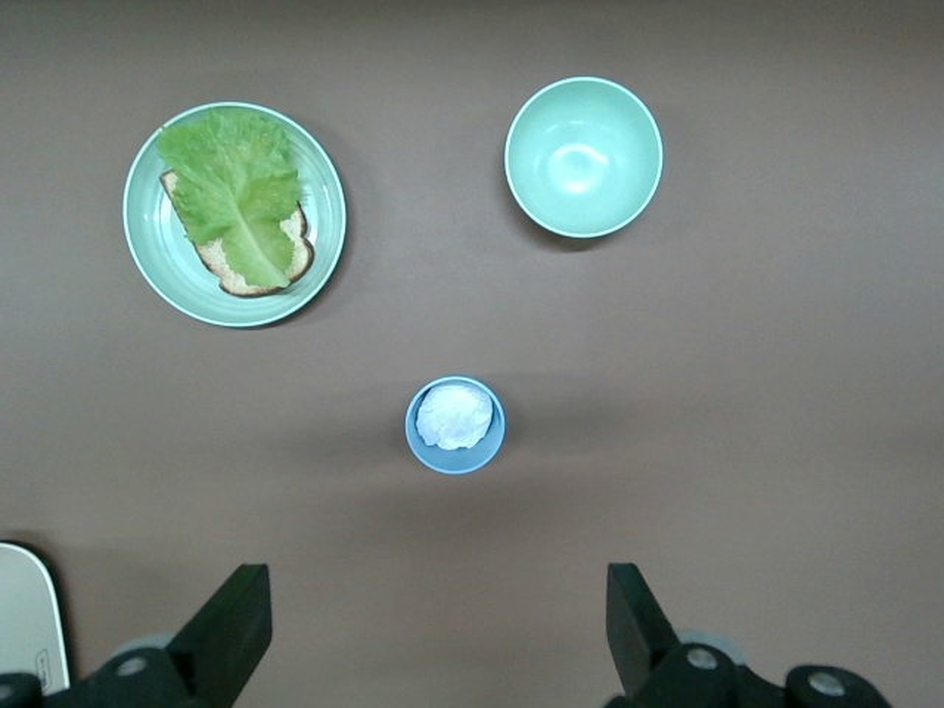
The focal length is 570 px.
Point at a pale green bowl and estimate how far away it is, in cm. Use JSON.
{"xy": [584, 140], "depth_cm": 51.9}
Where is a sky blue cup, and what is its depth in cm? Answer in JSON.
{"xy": [474, 457], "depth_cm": 49.9}
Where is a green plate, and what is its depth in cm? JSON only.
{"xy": [165, 257], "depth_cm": 52.5}
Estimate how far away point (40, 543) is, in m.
0.561
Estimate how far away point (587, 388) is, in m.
0.554
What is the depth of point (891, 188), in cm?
54.0
